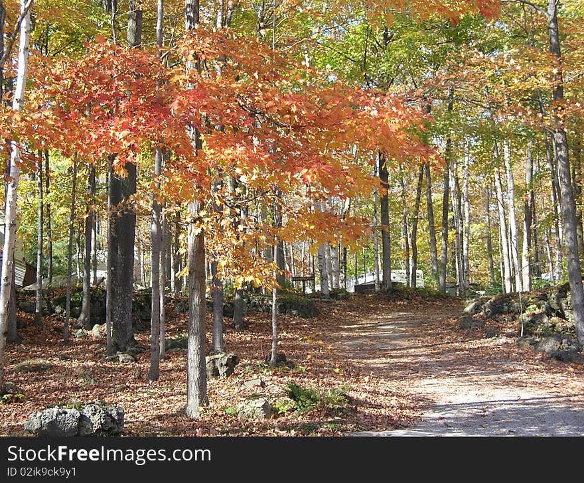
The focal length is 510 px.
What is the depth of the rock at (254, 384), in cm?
868.0
